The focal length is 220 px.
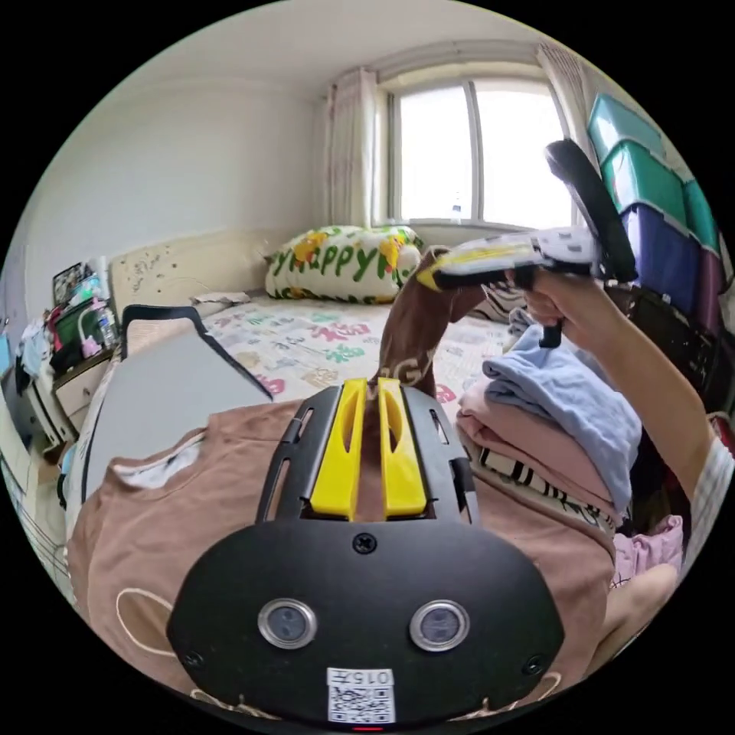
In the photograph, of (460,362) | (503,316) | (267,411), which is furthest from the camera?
(503,316)

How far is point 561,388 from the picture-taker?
10.79 inches

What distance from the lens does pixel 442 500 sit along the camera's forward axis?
0.061 metres

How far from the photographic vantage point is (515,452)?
0.274m

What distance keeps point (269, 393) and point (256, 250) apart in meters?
1.890

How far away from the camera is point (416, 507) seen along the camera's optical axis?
0.197 feet

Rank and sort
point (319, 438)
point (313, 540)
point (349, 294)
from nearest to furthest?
point (313, 540)
point (319, 438)
point (349, 294)

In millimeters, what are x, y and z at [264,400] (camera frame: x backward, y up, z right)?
(-408, -52, -215)

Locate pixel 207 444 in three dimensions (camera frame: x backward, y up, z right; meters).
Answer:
(-0.271, -0.110, -0.255)

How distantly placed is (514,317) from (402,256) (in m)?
0.794

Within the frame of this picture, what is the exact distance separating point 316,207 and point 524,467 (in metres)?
2.583

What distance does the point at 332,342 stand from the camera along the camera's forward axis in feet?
2.232

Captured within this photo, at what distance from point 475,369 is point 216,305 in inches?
60.50

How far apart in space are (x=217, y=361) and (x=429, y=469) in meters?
0.714

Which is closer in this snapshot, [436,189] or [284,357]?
[284,357]

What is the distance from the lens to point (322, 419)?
0.093 m

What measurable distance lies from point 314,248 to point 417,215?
1009 mm

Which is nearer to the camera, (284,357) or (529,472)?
(529,472)

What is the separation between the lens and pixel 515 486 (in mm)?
244

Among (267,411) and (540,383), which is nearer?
(540,383)

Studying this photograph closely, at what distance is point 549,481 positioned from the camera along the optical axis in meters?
0.230

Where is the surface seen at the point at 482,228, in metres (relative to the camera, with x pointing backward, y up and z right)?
(-1.158, 1.007, 0.781)

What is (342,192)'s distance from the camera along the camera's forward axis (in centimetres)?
148.5
